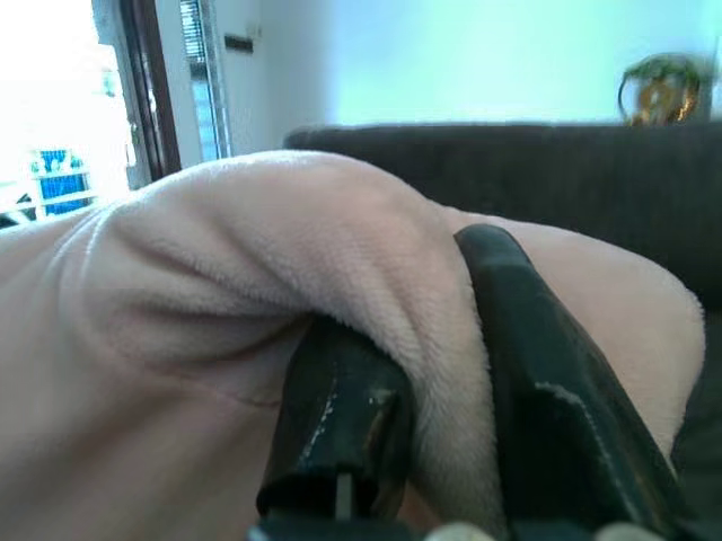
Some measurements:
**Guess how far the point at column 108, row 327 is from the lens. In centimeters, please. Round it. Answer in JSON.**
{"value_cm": 7}

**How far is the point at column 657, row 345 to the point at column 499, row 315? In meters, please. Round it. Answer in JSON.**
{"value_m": 0.04}

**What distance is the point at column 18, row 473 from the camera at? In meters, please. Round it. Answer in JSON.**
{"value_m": 0.08}

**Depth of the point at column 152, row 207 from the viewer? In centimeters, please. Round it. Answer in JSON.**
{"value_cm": 7}

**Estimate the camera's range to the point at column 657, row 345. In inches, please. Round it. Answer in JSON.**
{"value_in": 3}

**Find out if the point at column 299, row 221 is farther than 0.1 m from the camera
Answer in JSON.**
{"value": false}

